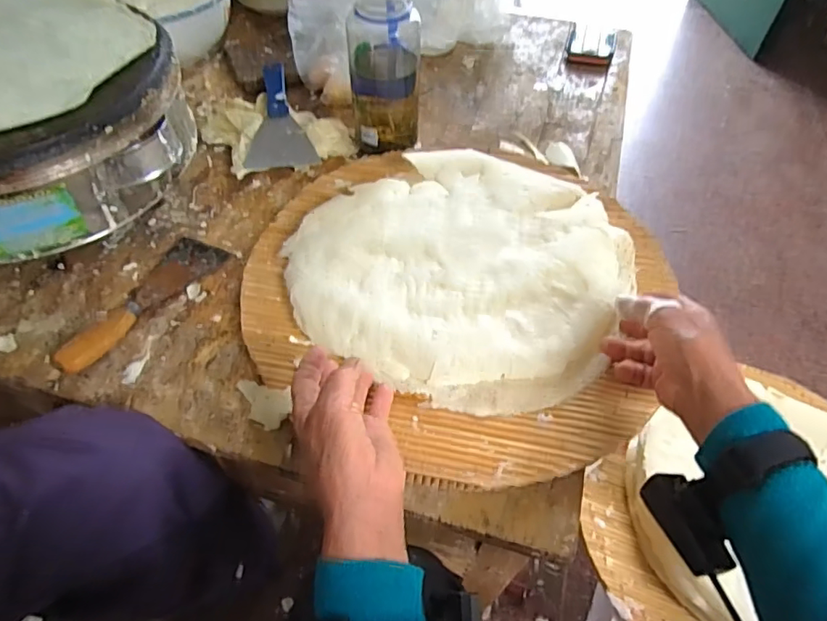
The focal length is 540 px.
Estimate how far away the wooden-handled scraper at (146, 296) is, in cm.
55.4
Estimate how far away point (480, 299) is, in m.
0.55
